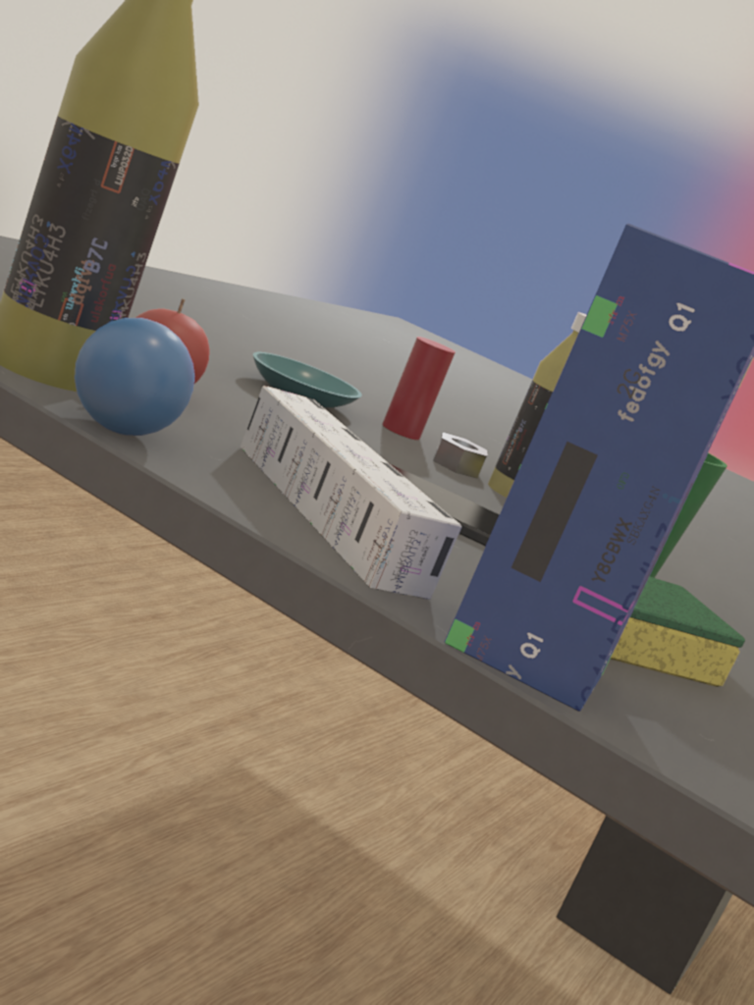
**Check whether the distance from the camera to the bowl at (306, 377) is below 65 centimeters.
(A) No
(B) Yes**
A

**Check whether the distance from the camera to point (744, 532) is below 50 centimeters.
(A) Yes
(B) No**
B

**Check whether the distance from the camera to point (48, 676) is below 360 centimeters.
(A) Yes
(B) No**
A

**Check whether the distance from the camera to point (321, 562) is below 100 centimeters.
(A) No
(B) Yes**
B

